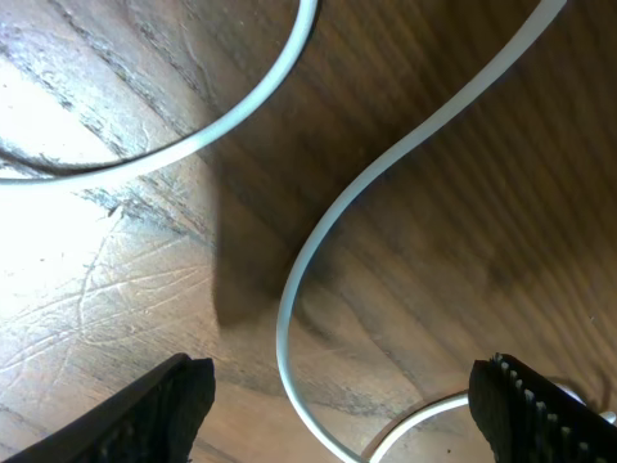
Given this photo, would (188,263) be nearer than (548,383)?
No

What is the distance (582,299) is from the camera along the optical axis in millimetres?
120

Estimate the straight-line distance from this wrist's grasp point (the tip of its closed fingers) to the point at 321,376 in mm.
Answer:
30

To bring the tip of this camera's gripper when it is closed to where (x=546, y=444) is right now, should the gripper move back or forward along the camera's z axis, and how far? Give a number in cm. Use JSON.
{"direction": "back", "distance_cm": 2.7}

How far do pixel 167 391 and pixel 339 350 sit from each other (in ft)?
0.165

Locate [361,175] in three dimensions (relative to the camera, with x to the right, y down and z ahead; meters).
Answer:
(0.012, -0.013, 0.093)

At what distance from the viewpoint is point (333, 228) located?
99 mm

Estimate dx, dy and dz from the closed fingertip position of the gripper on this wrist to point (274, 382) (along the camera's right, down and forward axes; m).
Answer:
(-0.017, 0.010, 0.028)

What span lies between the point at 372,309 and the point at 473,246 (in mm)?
32

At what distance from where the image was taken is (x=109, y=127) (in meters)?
0.084

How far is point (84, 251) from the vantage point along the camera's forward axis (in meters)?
0.096

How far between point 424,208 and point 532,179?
0.028 m

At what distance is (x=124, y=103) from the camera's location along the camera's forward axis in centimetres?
8.2

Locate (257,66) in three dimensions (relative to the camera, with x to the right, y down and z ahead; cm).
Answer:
(-1.0, -3.1, 8.0)

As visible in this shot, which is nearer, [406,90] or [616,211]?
[406,90]

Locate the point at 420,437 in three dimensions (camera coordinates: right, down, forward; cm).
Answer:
(4.0, 7.3, 14.4)

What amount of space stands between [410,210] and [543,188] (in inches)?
1.35

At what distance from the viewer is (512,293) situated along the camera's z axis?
11.5cm

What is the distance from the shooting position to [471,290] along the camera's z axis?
11.3 cm

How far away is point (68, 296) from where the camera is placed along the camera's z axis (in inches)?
3.99

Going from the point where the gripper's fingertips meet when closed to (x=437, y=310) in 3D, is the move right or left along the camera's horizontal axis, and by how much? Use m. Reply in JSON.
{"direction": "right", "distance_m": 0.029}

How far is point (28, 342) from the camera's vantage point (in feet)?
0.350

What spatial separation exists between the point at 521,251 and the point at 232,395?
9.1cm

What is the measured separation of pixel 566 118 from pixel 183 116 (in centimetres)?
8.4
